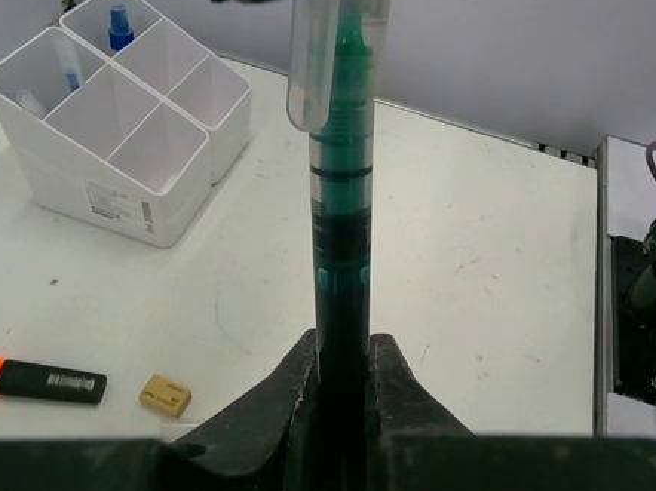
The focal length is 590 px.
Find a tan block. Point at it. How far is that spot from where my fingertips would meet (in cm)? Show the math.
Where the fingertips would meet: at (350, 345), depth ~ 14.9 cm
Tan block: at (164, 393), depth ~ 44.2 cm
Forward = object depth - fingertip depth = 44.2 - 14.9 = 29.3 cm
Right of the fingertips ~ -15.3 cm
Down from the fingertips ~ 7.0 cm
Distance = sqrt(forward**2 + right**2 + down**2) = sqrt(29.3**2 + (-15.3)**2 + 7.0**2) = 33.8 cm
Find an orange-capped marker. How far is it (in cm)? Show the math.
Position in the image: (27, 380)
Edge pixels: (25, 398), (29, 363)
Apparent size = sqrt((29 - 25)**2 + (398 - 363)**2) = 35 px
Physical size ~ 2.6 cm
Depth = focal length * physical size / apparent size = 590 * 2.6 / 35 = 43.8 cm
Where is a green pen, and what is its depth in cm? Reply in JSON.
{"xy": [342, 260], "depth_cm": 9.8}
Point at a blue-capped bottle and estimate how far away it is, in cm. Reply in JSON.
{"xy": [120, 25], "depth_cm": 55.1}
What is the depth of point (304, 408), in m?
0.09
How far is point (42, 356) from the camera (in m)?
0.46
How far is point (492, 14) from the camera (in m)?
0.69
